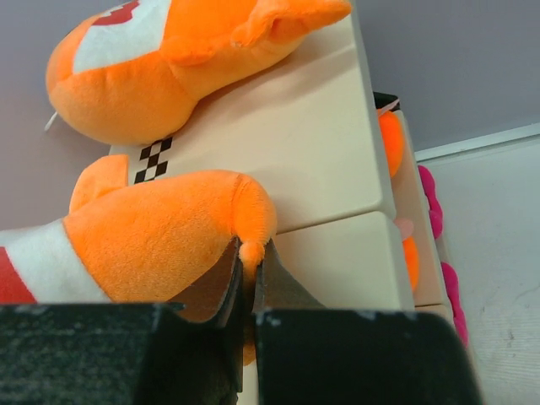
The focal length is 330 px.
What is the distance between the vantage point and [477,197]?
53.0 centimetres

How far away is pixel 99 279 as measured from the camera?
146 mm

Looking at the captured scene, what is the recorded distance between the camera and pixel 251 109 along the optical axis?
22.7 centimetres

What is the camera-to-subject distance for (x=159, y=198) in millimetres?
151

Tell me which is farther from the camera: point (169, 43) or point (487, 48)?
point (487, 48)

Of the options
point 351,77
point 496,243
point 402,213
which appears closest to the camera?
point 351,77

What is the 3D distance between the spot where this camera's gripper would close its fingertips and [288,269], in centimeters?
2.3

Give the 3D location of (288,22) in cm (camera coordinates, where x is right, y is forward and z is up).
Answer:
(1.0, 16.4, 9.2)

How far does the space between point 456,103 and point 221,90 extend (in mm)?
413

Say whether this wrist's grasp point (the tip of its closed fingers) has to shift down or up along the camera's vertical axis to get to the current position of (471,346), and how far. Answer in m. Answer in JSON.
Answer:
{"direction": "down", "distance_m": 0.179}

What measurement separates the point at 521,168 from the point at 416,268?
1.197ft

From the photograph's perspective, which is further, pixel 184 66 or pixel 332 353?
pixel 184 66

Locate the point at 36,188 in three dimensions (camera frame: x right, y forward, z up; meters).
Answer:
(-0.192, 0.272, 0.015)

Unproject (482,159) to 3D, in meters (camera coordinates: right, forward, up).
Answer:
(0.359, 0.551, 0.079)

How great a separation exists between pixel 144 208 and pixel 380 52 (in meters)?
0.397

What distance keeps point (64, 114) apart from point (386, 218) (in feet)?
0.727

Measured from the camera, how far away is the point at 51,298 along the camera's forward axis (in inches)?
5.70

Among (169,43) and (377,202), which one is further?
(169,43)

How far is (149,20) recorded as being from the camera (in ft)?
0.699

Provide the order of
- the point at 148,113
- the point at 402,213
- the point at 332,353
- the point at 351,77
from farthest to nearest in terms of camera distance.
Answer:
the point at 402,213, the point at 148,113, the point at 351,77, the point at 332,353

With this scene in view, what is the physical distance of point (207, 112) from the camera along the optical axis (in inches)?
10.11

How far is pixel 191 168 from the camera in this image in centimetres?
24.0

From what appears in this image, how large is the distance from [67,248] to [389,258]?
0.142m

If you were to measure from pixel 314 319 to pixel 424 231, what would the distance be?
0.332m

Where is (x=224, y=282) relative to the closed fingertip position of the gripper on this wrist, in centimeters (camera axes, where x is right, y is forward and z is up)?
(-0.7, -5.7, -0.4)

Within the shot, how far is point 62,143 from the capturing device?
0.294 m

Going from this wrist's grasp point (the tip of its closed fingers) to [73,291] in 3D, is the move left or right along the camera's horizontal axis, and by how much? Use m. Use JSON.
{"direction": "left", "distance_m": 0.081}
